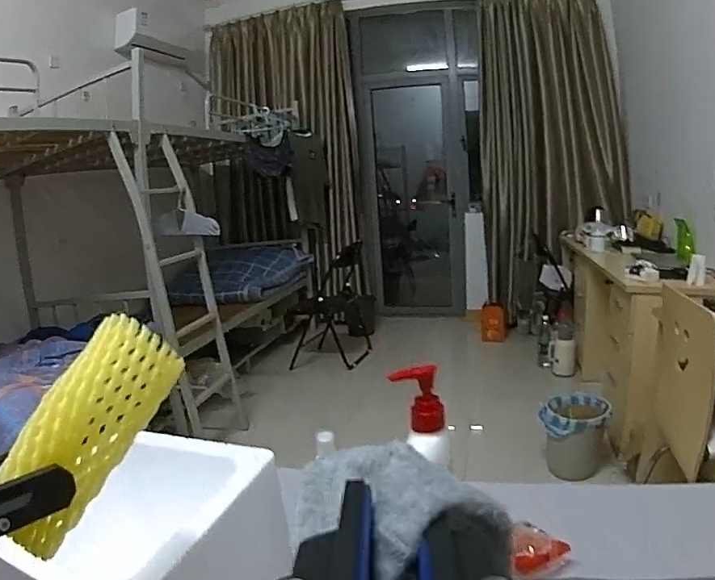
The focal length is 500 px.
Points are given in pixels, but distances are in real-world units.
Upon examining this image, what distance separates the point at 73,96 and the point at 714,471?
3537 mm

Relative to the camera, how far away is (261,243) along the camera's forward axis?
410.6cm

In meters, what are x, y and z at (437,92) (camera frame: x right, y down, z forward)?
(0.618, -1.633, 3.787)

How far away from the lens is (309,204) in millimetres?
3728

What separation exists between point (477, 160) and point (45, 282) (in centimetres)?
318.0

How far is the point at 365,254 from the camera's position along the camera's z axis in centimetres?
414.0

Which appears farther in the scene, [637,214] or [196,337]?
[637,214]

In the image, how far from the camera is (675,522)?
1.320ft

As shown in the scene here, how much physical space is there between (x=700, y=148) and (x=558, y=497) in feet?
7.463

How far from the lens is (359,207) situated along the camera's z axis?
4038mm

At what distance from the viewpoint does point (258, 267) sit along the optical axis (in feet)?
11.560

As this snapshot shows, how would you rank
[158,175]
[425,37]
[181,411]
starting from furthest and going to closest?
[425,37] → [158,175] → [181,411]

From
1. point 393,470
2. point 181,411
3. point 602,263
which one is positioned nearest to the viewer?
point 393,470

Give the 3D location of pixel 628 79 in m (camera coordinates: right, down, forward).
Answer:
(1.922, -1.634, 3.014)

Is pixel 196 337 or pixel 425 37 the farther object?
pixel 425 37

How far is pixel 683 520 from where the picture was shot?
401 millimetres

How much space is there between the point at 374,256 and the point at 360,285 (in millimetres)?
340

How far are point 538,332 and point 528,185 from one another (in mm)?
1138

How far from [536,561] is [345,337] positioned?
3313 mm

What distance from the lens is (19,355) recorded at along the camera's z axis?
1.519 meters

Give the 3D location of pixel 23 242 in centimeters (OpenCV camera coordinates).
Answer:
(-184.4, -33.8, 229.2)

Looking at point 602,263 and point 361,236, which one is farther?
point 361,236

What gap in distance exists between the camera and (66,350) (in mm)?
1602
